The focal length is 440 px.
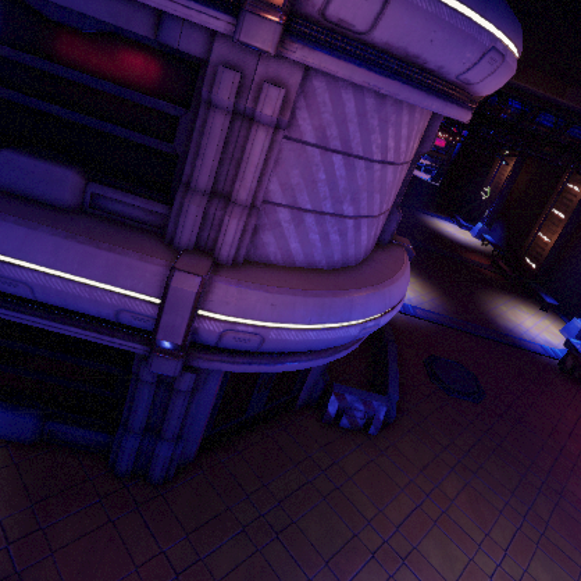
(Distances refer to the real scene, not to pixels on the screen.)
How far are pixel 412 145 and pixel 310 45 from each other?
3185 mm

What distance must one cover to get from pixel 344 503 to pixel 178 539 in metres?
3.32

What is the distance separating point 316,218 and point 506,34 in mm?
3739

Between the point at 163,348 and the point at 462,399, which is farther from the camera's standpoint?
the point at 462,399

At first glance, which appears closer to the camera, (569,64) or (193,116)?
(193,116)

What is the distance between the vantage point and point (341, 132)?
20.3ft

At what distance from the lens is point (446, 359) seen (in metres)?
15.6

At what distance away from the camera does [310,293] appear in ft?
22.2

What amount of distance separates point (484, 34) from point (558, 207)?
79.1 feet

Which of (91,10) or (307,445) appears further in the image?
(307,445)

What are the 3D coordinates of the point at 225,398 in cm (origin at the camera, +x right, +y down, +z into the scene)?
(-122, 203, 922)

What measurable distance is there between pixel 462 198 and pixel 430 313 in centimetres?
2538

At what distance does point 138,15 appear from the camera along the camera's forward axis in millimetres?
5442

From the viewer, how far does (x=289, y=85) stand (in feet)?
17.9

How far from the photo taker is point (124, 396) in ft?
28.0

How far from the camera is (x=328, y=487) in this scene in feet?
32.6

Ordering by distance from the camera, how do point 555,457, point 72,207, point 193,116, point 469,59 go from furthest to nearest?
point 555,457
point 72,207
point 193,116
point 469,59

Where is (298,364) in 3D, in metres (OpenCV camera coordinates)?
(0.16, 1.20, 7.74)

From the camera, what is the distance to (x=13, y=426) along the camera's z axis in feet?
28.2

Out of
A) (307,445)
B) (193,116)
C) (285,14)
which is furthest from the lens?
(307,445)

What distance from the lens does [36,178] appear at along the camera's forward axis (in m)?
6.33

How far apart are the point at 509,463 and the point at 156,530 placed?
908 cm

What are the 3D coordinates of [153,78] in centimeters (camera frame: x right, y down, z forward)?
(-187, -294, 595)
